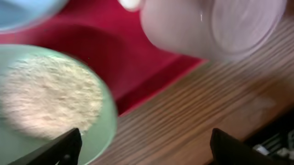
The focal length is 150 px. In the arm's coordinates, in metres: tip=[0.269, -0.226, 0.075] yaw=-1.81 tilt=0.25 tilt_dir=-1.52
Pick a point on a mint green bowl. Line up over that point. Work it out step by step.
Mint green bowl: at (46, 106)
Where the gripper would land: (128, 83)
Error right in the image ≈ -0.084 m
Error up in the image ≈ -0.009 m
Image right, in the arm's axes = (cos(yaw), sin(yaw)) = (cos(-1.81), sin(-1.81)) = (-0.237, -0.972)
Image up, in the arm's axes = (-sin(yaw), cos(yaw)) = (0.972, -0.237)
Move = error right · image right + error up · image up = -0.084 · (-0.237, -0.972) + (-0.009) · (0.972, -0.237) = (0.011, 0.084) m
Goal = tip + move = (0.269, -0.226) + (0.011, 0.084) = (0.280, -0.142) m
Distance to move = √(0.011² + 0.084²) = 0.085 m
Lined up before the move (within 0.02 m)? 0.085 ≥ 0.02, so no
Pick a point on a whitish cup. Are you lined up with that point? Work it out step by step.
Whitish cup: at (216, 27)
Where the gripper would land: (128, 83)
Error right in the image ≈ 0.041 m
Error up in the image ≈ 0.065 m
Image right, in the arm's axes = (cos(yaw), sin(yaw)) = (cos(-1.81), sin(-1.81)) = (-0.237, -0.972)
Image up, in the arm's axes = (-sin(yaw), cos(yaw)) = (0.972, -0.237)
Move = error right · image right + error up · image up = 0.041 · (-0.237, -0.972) + 0.065 · (0.972, -0.237) = (0.053, -0.055) m
Goal = tip + move = (0.269, -0.226) + (0.053, -0.055) = (0.322, -0.281) m
Distance to move = √(0.053² + (-0.055)²) = 0.076 m
Lined up (within 0.02 m)? 0.076 ≥ 0.02, so no
